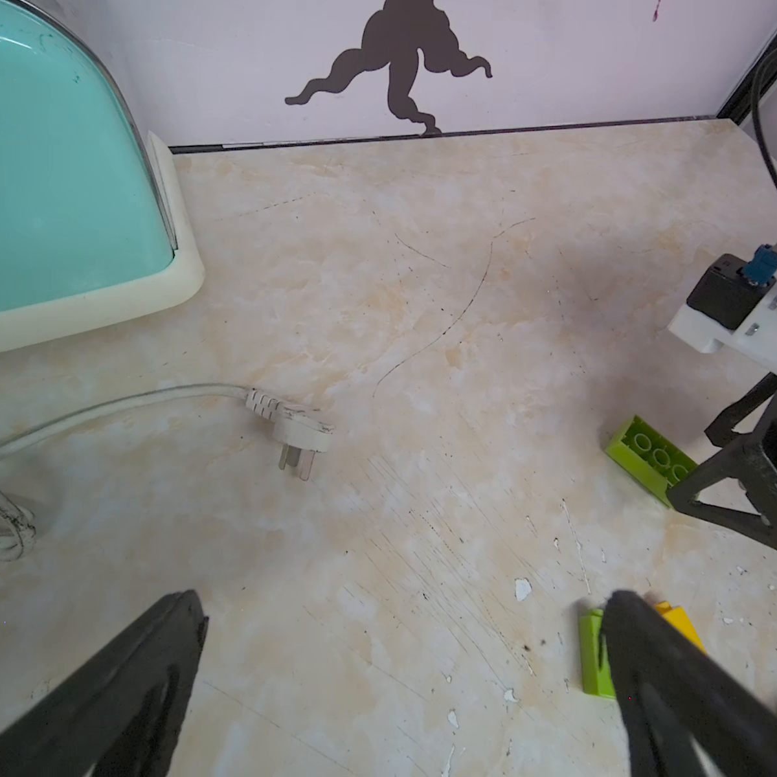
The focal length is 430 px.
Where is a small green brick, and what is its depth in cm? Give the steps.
Position in the image: (658, 465)
Opposite edges: (636, 480), (668, 441)
Size in pixels = √((668 − 636)² + (480 − 441)²) = 50 px
Real size ≈ 3.8 cm
Depth = focal length × real size / size in pixels = 430 × 3.8 / 50 = 32.7 cm
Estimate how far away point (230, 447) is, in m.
0.292
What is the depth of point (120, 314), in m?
0.306
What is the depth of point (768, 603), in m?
0.305
